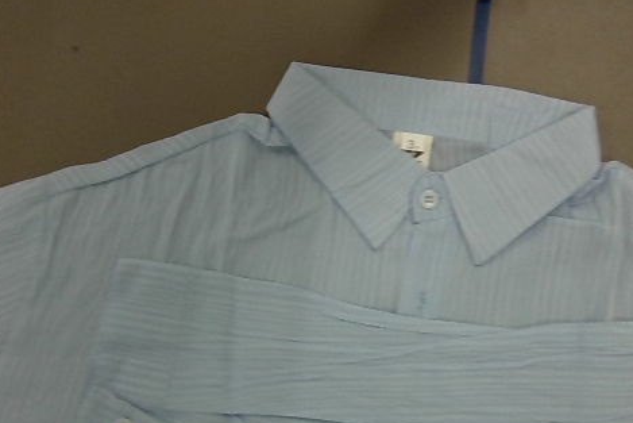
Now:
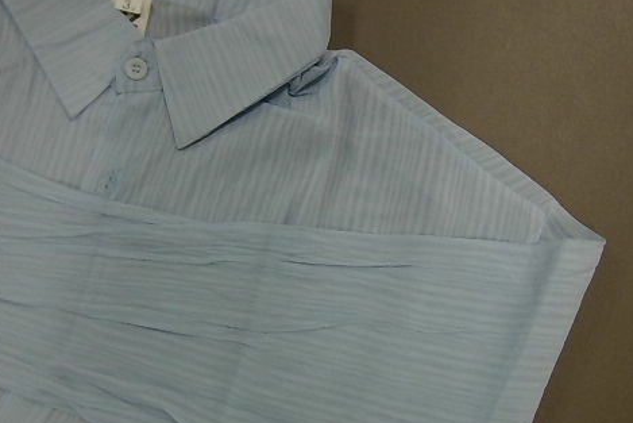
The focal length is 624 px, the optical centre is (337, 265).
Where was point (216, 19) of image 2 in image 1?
[492, 148]
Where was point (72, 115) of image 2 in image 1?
[375, 247]
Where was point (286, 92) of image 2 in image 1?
[567, 204]
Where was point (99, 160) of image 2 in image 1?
[407, 284]
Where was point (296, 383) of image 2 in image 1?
out of view
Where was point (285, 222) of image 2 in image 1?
[586, 320]
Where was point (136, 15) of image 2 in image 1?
[420, 152]
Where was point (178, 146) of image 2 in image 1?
[477, 263]
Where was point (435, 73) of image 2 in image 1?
out of view
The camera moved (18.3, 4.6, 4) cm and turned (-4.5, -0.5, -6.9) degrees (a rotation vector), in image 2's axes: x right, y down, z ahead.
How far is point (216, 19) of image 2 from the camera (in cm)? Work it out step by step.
Same point in image 1: (492, 148)
Lens distortion: small
With the camera's turn undone = (492, 148) rotated by (4.5, 0.5, 6.9) degrees = (517, 117)
Shift in x = 517 - 216 = 301 px
Pixels from centre = 517 - 337 = 180 px
Depth = (focal length * move right - pixels from centre * move ahead) / shift = (624 * 18.3 - 180 * 4) / 301 = (11419.2 - 720) / 301 = 10699.2 / 301 = 35.5 cm
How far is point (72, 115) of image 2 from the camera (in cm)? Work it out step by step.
Same point in image 1: (375, 247)
Lens distortion: small
With the camera's turn undone = (375, 247) rotated by (4.5, 0.5, 6.9) degrees = (386, 203)
Shift in x = 386 - 72 = 314 px
Pixels from centre = 386 - 337 = 49 px
Depth = (focal length * move right - pixels from centre * move ahead) / shift = (624 * 18.3 - 49 * 4) / 314 = (11419.2 - 196) / 314 = 11223.2 / 314 = 35.7 cm
